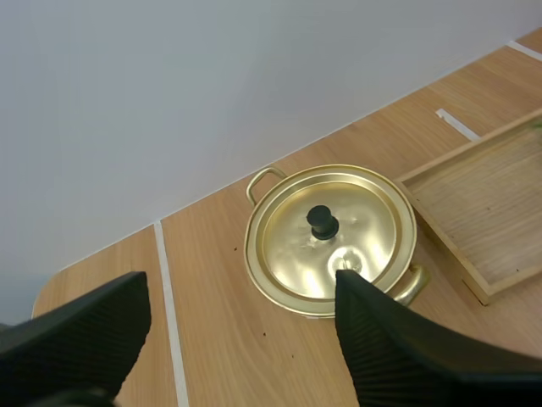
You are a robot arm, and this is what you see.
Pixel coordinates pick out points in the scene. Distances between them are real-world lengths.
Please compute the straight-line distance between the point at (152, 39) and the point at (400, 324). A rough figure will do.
361 millimetres
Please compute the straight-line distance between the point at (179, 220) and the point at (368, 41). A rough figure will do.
362 millimetres
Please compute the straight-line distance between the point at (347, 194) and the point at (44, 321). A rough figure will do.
299 millimetres
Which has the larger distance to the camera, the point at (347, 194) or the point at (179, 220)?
the point at (179, 220)
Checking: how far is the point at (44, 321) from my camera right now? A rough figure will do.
78 millimetres
